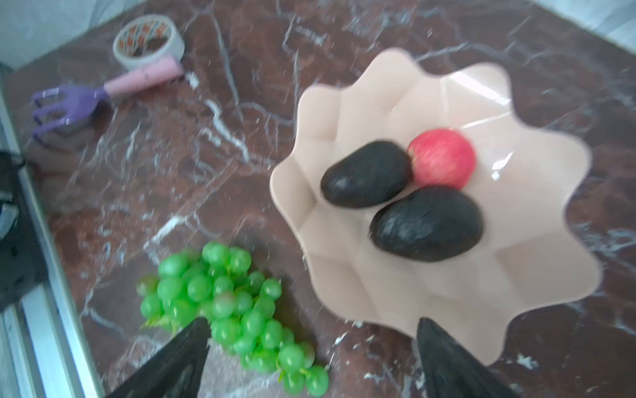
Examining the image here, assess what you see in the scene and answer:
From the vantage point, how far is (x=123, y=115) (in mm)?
316

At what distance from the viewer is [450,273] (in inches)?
7.80

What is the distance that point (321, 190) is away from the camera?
0.22m

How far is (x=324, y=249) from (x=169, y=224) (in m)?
0.18

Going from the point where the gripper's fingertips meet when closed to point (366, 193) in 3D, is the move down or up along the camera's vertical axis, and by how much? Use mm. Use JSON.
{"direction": "up", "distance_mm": 56}

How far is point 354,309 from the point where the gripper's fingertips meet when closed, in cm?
7.6

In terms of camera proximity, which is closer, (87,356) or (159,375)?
(159,375)

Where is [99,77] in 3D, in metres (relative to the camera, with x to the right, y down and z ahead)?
(-0.324, -0.176, 0.344)

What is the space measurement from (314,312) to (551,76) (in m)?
0.41

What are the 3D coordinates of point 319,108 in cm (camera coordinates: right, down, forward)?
(1.0, -8.6, 22.8)

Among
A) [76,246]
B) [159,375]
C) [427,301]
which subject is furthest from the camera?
[76,246]

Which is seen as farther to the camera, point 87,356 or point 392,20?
point 392,20

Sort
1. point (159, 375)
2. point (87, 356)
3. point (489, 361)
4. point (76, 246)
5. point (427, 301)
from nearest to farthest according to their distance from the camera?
1. point (159, 375)
2. point (489, 361)
3. point (427, 301)
4. point (87, 356)
5. point (76, 246)

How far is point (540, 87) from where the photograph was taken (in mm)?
285

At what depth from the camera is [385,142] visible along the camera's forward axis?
0.21m

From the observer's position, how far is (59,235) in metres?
0.26

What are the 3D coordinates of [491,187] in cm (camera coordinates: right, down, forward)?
(18.0, -1.2, 22.1)

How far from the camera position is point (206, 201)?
0.26m

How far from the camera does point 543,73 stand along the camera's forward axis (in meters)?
0.29

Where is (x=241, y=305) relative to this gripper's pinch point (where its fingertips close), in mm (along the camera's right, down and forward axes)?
(-54, 30, 87)

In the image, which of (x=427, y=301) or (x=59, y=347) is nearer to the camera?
(x=427, y=301)

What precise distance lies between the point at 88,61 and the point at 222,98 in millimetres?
246

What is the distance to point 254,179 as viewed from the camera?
0.27 m

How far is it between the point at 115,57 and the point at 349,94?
13.48 inches

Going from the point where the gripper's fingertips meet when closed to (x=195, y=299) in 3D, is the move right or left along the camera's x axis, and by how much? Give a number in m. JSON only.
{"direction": "left", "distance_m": 0.089}

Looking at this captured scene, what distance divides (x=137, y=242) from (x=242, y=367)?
17.1 cm
